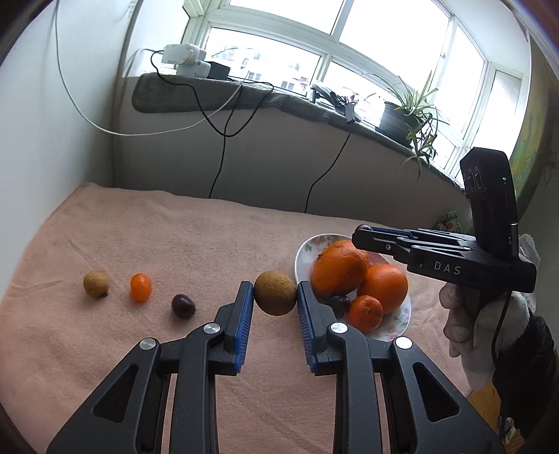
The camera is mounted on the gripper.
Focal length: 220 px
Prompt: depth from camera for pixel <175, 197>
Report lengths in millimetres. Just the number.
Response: 325

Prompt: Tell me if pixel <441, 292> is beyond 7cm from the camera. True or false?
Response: true

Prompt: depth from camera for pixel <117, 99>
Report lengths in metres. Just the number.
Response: 0.298

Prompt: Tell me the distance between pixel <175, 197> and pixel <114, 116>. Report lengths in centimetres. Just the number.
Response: 27.1

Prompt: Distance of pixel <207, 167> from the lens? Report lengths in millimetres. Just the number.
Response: 443

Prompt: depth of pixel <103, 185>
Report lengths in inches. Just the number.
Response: 14.3

